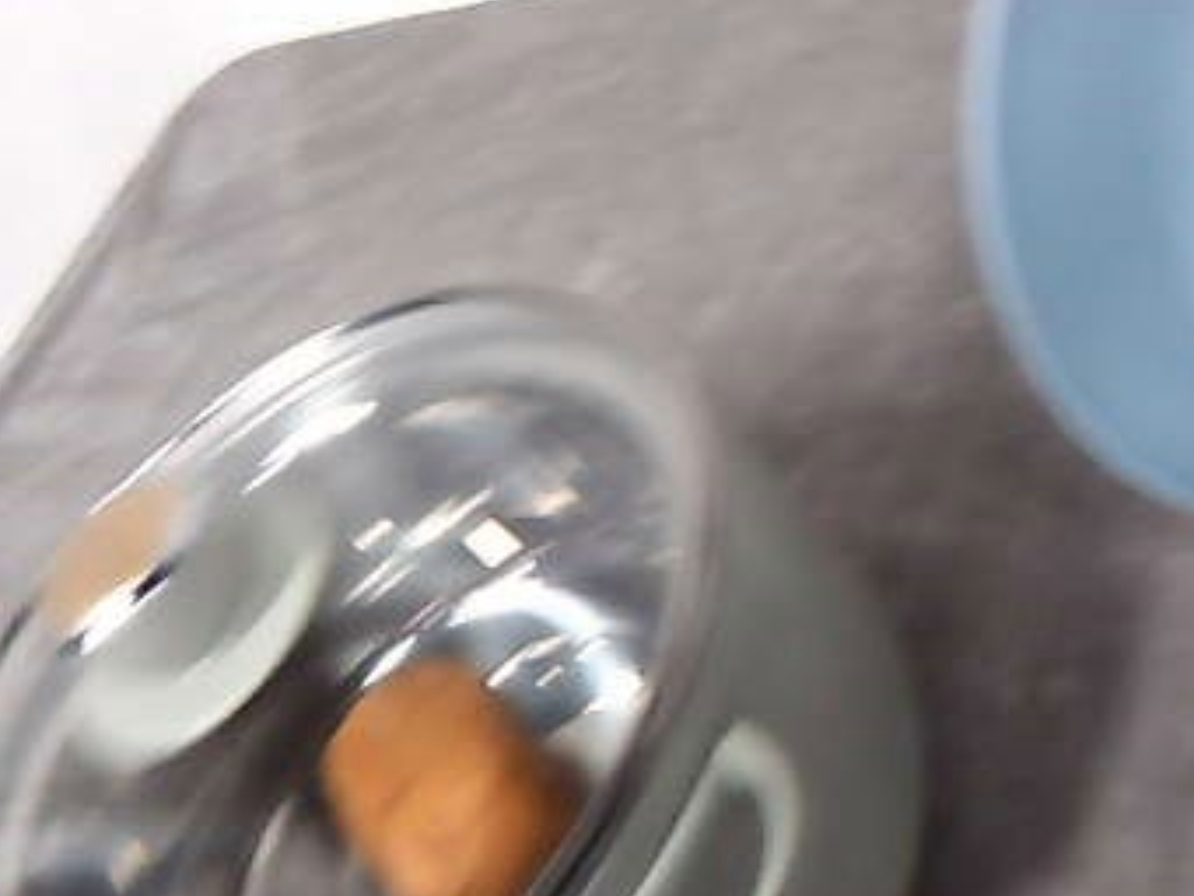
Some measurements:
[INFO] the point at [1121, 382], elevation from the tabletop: 8.9 cm
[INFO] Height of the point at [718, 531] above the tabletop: 13.0 cm
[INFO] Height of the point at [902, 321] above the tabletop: 0.0 cm
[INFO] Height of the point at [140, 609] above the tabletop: 18.6 cm
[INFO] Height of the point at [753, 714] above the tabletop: 11.4 cm
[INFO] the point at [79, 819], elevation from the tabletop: 10.9 cm
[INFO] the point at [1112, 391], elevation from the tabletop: 9.0 cm
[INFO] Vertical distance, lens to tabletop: 36.4 cm
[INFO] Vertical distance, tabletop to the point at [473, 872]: 8.6 cm
